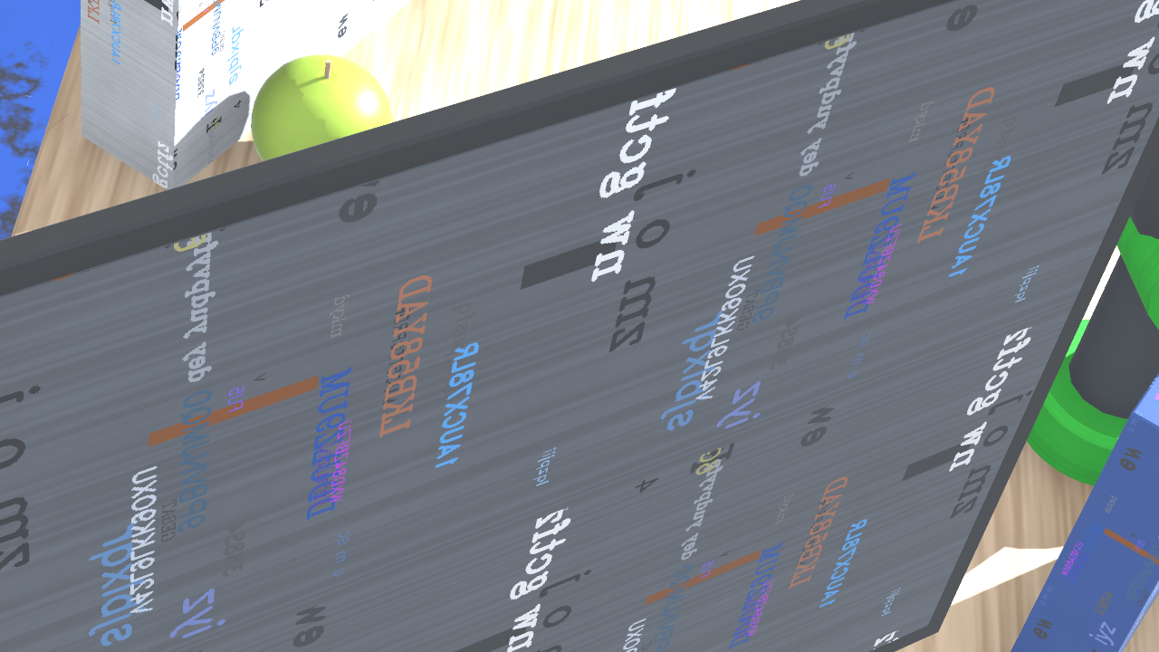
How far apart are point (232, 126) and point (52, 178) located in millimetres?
89

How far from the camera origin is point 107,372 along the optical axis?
21.84 inches

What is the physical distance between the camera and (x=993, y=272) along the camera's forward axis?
750 mm

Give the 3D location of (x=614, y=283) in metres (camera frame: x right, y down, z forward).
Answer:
(0.009, -0.011, 0.640)

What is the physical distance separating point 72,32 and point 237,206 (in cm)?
172.9

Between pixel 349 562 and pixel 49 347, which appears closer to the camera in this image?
pixel 49 347

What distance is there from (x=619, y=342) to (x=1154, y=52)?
0.591ft

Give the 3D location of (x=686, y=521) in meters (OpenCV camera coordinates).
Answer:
(0.034, 0.061, 0.763)

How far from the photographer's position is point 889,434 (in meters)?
0.80

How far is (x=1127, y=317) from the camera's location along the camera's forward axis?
1070 millimetres

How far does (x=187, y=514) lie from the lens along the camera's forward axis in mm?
614

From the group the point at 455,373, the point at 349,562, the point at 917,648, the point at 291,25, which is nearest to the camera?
the point at 455,373

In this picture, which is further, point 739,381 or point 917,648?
point 917,648

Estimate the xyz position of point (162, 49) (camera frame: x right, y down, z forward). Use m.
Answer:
(-0.188, -0.125, 1.098)

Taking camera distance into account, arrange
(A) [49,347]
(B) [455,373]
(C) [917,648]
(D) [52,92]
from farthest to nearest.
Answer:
(D) [52,92], (C) [917,648], (B) [455,373], (A) [49,347]

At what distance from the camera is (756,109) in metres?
0.62

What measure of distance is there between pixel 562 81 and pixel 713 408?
0.567ft

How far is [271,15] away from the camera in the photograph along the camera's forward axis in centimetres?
115.2

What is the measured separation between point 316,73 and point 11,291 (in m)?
0.63

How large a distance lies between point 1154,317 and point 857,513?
0.27 meters

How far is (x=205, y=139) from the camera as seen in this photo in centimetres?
116.1

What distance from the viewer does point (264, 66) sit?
1173 millimetres

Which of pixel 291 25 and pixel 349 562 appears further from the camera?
pixel 291 25
